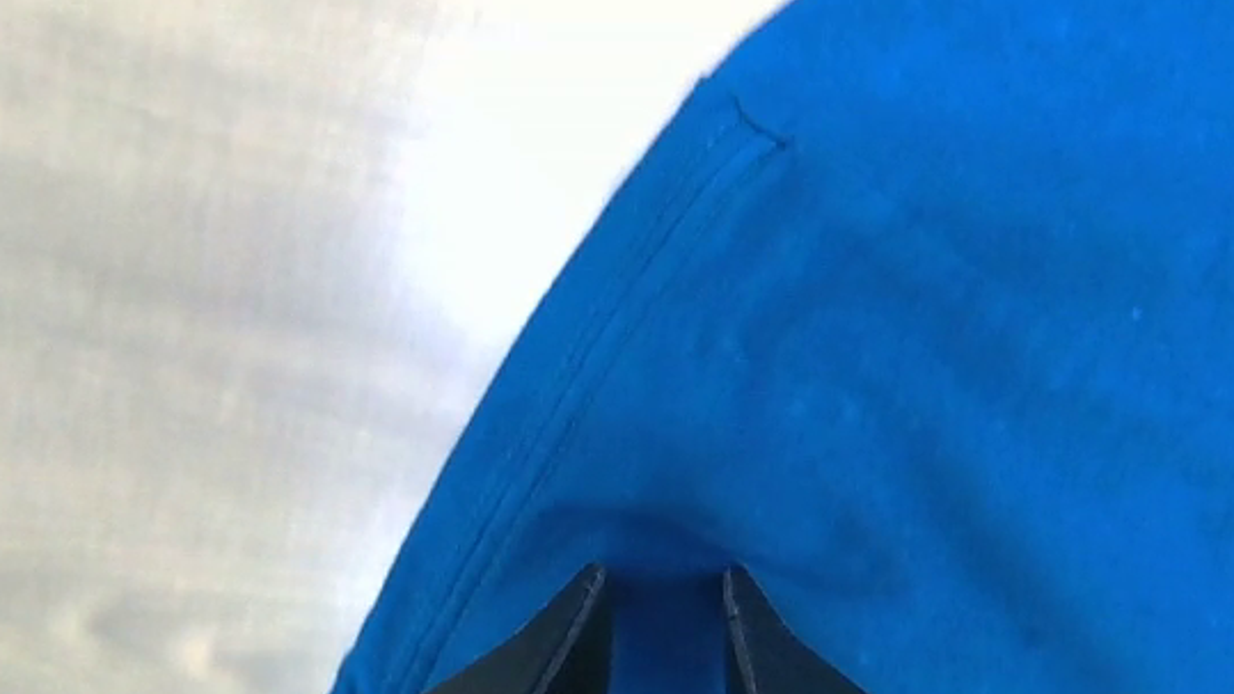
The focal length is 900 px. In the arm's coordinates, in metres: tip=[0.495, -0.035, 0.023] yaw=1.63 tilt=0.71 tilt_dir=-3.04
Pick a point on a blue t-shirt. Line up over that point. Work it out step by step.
Blue t-shirt: at (997, 314)
Spot straight below the gripper: (663, 577)
Offset right in the image: about 0.055 m
Offset up in the image: about 0.045 m
Image right, in the arm's axes = (cos(yaw), sin(yaw)) = (cos(1.63), sin(1.63)) = (-0.059, 0.998)
Image up, in the arm's axes = (-sin(yaw), cos(yaw)) = (-0.998, -0.059)
Move = offset right * image right + offset up * image up = 0.055 * (-0.059, 0.998) + 0.045 * (-0.998, -0.059) = (-0.048, 0.052) m
Goal = tip + move = (0.495, -0.035) + (-0.048, 0.052) = (0.447, 0.017) m
Distance to move = sqrt((-0.048)^2 + 0.052^2) = 0.071 m
Already lined up (within 0.02 m)? 0.071 >= 0.02, so no
